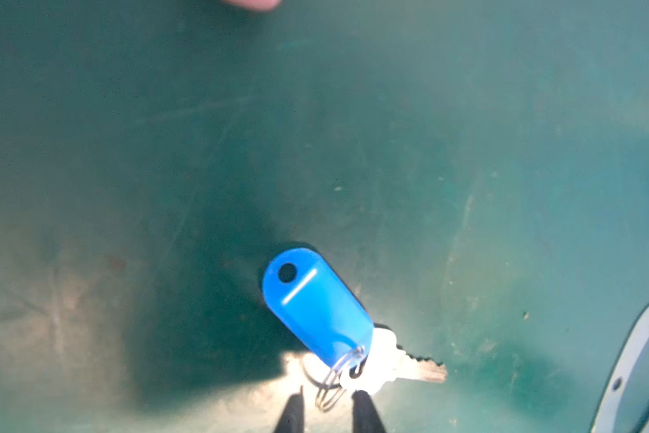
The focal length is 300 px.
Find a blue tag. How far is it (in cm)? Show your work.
Pixel: (311, 299)
Edges: (291, 331), (345, 286)
Apparent size = √((345 − 291)² + (331 − 286)²) = 70 px
Real size ≈ 2.1 cm
Distance from the camera = focal length × real size / apparent size = 300 × 2.1 / 70 = 9.0 cm
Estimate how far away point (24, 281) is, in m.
0.074
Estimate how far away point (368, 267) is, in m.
0.106
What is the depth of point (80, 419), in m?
0.086
